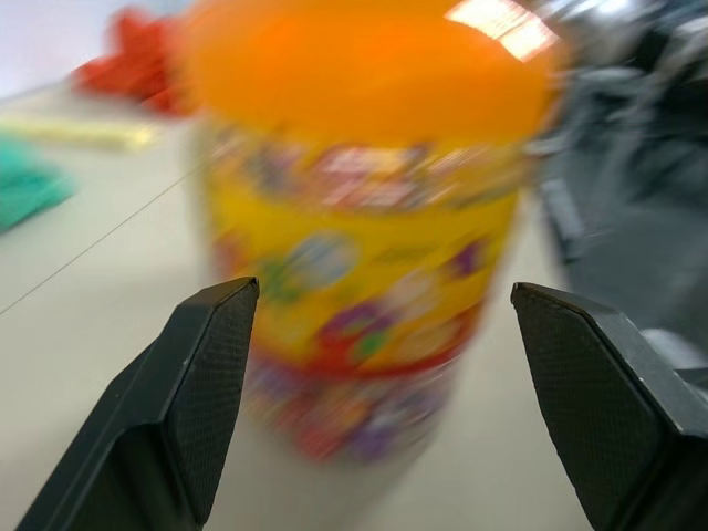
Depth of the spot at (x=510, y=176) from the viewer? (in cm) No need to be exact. 11 cm
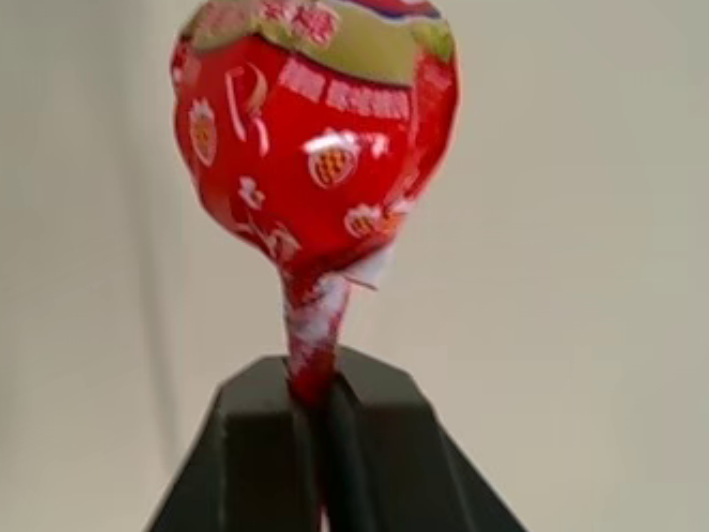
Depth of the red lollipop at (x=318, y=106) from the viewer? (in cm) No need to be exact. 8 cm
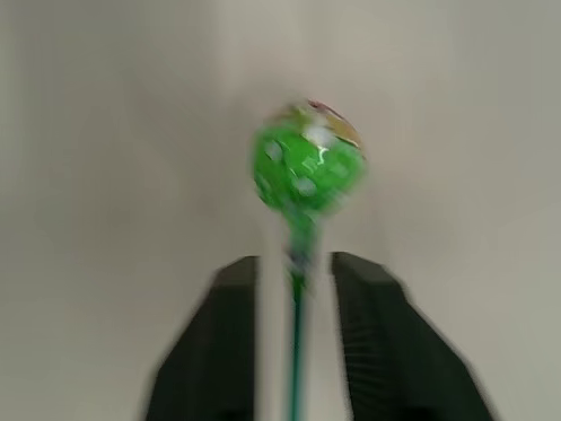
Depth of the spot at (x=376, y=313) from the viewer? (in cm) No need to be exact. 7 cm
